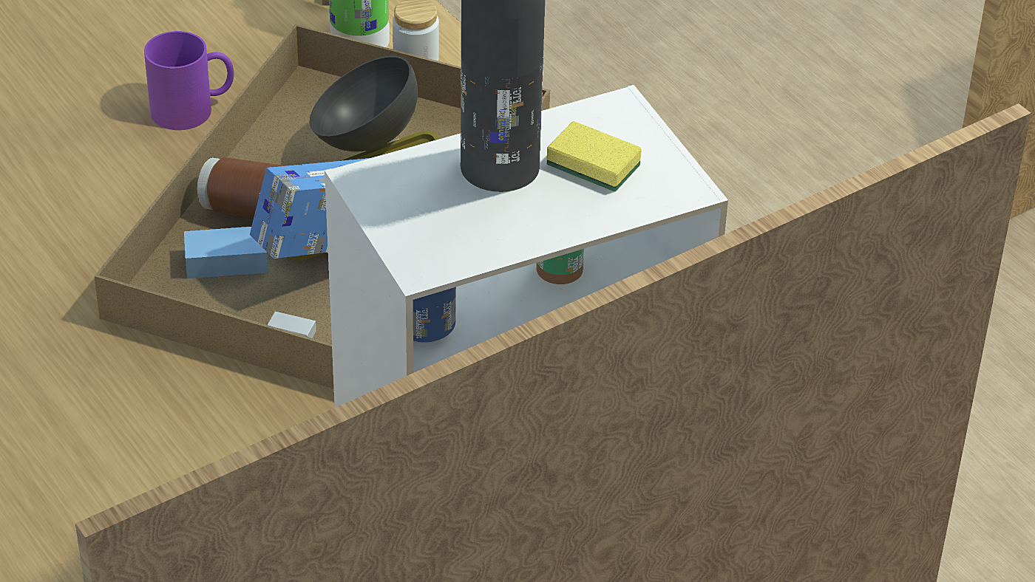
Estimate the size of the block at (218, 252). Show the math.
True size: about 10.3 cm
Edges: (186, 255), (263, 249)
Size in the image = sqrt((263 - 186)^2 + (255 - 249)^2) = 77 px
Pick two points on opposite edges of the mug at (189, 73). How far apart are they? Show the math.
True size: about 13.6 cm
Edges: (185, 32), (195, 126)
Size in the image = sqrt((195 - 185)^2 + (126 - 32)^2) = 95 px
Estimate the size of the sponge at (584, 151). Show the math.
True size: about 9.5 cm
Edges: (555, 140), (633, 171)
Size in the image = sqrt((633 - 555)^2 + (171 - 140)^2) = 84 px
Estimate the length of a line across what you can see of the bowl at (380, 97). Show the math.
True size: about 15.4 cm
Edges: (321, 139), (414, 74)
Size in the image = sqrt((414 - 321)^2 + (139 - 74)^2) = 113 px
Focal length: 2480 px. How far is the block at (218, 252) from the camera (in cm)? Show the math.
Depth = focal length * true size / size in the image = 2480 * 10.3 / 77 = 331.7 cm
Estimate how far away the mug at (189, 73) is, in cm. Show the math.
Depth = focal length * true size / size in the image = 2480 * 13.6 / 95 = 355.0 cm
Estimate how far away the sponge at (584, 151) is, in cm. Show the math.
Depth = focal length * true size / size in the image = 2480 * 9.5 / 84 = 280.5 cm
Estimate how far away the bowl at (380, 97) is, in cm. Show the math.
Depth = focal length * true size / size in the image = 2480 * 15.4 / 113 = 338.0 cm
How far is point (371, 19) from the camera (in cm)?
364.4
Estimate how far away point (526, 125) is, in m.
2.663
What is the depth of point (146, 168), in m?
3.485
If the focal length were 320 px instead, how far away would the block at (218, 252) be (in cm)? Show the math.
Depth = focal length * true size / size in the image = 320 * 10.3 / 77 = 42.8 cm
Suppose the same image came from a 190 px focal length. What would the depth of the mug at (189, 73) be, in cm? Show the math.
Depth = focal length * true size / size in the image = 190 * 13.6 / 95 = 27.2 cm
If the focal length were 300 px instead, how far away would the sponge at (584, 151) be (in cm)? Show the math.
Depth = focal length * true size / size in the image = 300 * 9.5 / 84 = 33.9 cm
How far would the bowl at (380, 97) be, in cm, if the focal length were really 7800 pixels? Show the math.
Depth = focal length * true size / size in the image = 7800 * 15.4 / 113 = 1063.0 cm
